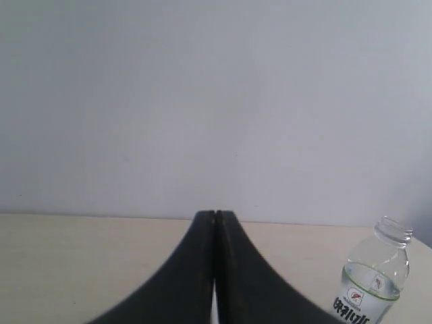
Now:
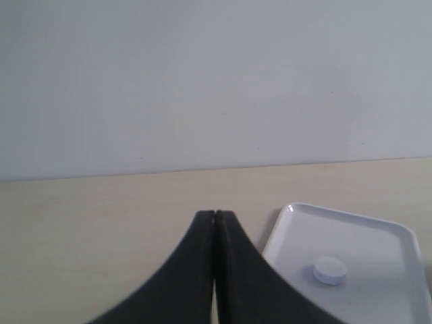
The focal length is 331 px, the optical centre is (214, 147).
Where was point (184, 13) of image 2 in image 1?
[98, 56]
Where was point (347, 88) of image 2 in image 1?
[248, 155]
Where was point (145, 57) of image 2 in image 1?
[45, 91]
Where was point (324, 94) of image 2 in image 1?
[227, 157]
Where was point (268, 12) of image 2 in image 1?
[185, 74]
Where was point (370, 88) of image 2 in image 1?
[268, 158]
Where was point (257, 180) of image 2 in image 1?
[150, 236]
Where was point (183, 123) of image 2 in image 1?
[78, 166]
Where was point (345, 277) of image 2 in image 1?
out of view
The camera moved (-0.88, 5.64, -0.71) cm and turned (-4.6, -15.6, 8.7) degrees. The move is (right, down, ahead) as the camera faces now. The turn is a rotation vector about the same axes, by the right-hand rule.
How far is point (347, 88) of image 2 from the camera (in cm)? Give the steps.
Match in image 1: (248, 155)
Lens distortion: small
Without the rotation = (248, 155) rotated by (4.6, 15.6, -8.7) degrees = (343, 115)
Shift in y = 115 - 88 = 27 px
Pixels from centre = 115 - 147 = -32 px
Depth = (focal length * move down - pixels from centre * move ahead) / shift = (331 * 5.64 - (-32) * (-0.71)) / 27 = (1866.84 - 22.72) / 27 = 1844.12 / 27 = 68.3 cm
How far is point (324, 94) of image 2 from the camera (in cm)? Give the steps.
Match in image 1: (227, 157)
Lens distortion: small
Without the rotation = (227, 157) rotated by (4.6, 15.6, -8.7) degrees = (320, 121)
Shift in y = 121 - 94 = 27 px
Pixels from centre = 121 - 147 = -26 px
Depth = (focal length * move down - pixels from centre * move ahead) / shift = (331 * 5.64 - (-26) * (-0.71)) / 27 = (1866.84 - 18.46) / 27 = 1848.38 / 27 = 68.5 cm
